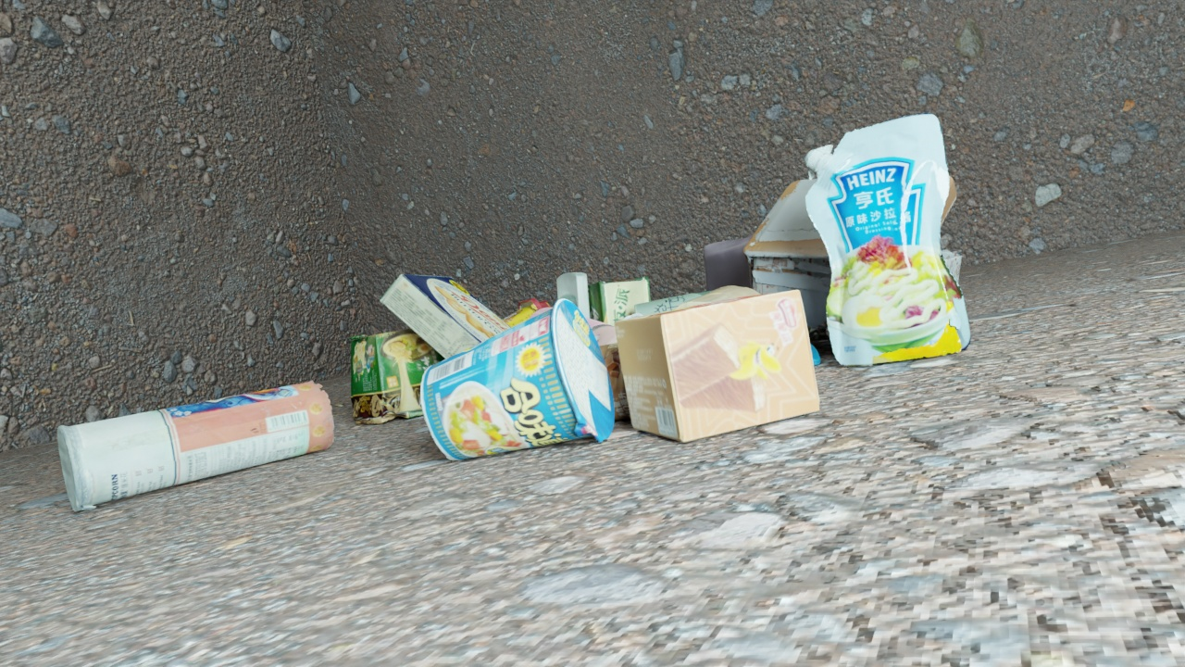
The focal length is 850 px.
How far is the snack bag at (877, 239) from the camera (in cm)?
68.4
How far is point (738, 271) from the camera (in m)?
1.065
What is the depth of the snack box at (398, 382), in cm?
103.6
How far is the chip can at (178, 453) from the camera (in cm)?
75.4
